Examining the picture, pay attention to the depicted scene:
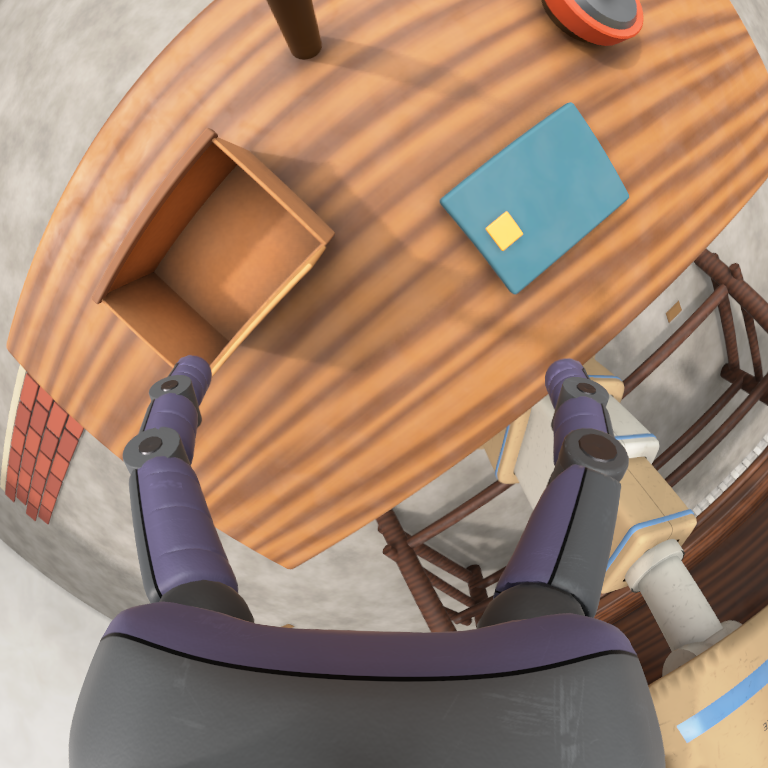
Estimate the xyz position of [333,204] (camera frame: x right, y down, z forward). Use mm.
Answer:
(-47, -166, 311)

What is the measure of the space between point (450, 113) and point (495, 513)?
1.78 m

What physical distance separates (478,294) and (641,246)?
22.0 cm

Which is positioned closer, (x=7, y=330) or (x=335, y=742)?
(x=335, y=742)

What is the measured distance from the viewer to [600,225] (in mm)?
329

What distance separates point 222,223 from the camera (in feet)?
1.00

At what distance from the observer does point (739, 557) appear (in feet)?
2.69

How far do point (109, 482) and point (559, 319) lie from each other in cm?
206.3

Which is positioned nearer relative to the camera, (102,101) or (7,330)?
(102,101)

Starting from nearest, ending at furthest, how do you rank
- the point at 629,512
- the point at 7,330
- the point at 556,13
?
the point at 556,13 → the point at 629,512 → the point at 7,330

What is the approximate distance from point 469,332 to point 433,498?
139.0 centimetres

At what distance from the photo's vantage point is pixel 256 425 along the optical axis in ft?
1.37

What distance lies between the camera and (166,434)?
0.287 feet

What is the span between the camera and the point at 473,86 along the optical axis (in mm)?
260

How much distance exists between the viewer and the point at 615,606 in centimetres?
96.7

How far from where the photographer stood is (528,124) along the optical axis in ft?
0.91

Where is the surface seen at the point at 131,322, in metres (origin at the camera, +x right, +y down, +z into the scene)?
(-0.209, -0.051, 0.251)

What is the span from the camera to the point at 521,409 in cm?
43.2

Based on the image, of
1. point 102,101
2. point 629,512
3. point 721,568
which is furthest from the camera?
point 721,568

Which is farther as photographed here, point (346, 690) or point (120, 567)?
point (120, 567)

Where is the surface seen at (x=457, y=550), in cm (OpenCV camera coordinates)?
(40.3, 91.3, 185.0)

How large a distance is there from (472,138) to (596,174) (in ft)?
0.43

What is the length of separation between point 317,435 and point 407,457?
115mm
